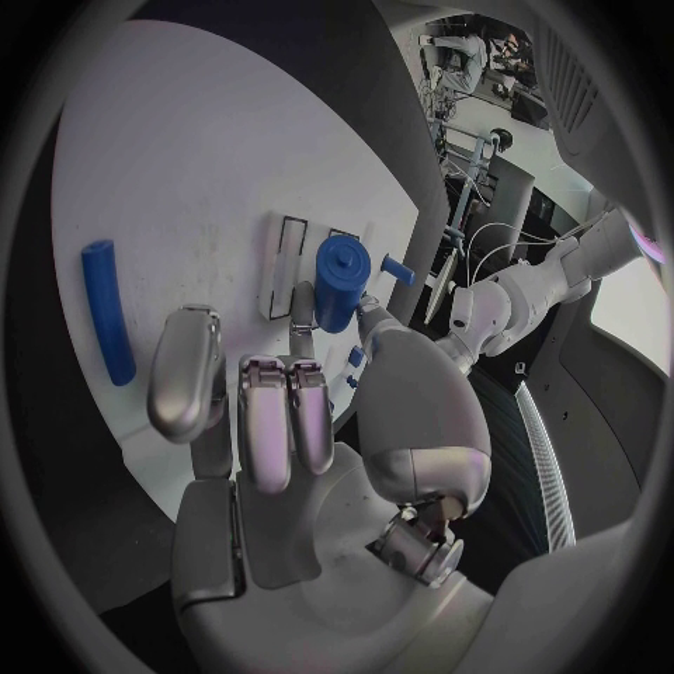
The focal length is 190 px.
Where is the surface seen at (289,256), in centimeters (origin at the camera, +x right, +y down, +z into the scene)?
(-2.7, -4.0, 11.2)

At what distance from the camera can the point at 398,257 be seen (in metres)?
0.28

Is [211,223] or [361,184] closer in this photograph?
[211,223]

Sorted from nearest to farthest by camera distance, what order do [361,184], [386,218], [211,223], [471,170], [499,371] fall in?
1. [211,223]
2. [361,184]
3. [386,218]
4. [471,170]
5. [499,371]

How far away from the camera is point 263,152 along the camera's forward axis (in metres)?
0.08

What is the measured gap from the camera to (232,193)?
77mm

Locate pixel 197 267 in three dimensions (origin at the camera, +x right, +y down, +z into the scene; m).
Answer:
(-0.069, -0.029, 0.080)

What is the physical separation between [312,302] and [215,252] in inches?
2.57

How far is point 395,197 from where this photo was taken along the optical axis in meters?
0.20

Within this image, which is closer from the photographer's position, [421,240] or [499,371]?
[421,240]

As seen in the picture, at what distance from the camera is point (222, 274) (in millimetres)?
93

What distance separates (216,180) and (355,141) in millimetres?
113

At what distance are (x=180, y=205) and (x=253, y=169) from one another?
0.04 m

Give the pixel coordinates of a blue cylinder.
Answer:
[337, 285]

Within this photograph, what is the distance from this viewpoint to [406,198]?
0.762ft

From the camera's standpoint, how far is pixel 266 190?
0.09 metres

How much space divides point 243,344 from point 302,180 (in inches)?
3.88

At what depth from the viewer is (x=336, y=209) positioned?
0.14 meters
